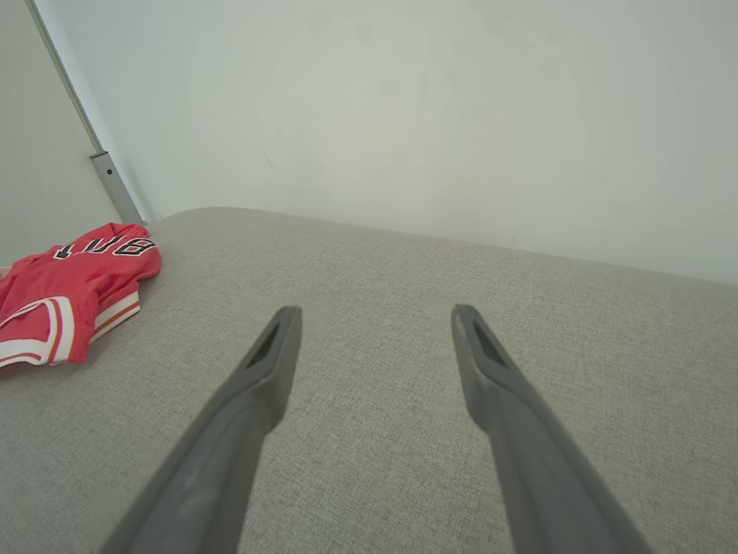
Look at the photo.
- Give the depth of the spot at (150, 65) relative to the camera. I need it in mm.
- ~692 mm
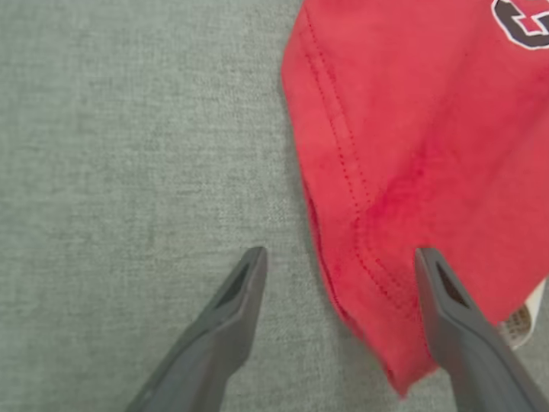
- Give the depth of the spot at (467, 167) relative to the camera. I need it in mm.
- ~127 mm
